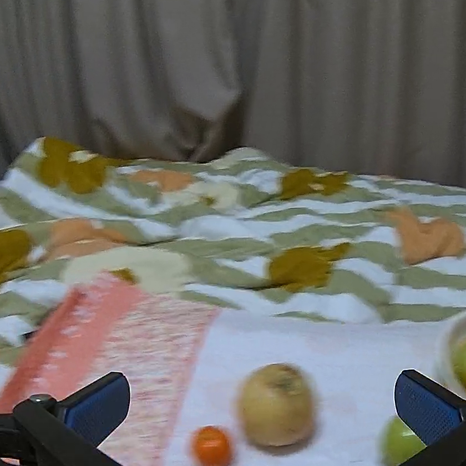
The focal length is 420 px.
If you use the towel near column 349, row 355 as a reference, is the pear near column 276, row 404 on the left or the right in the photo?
left

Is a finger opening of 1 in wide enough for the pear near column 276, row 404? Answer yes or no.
no

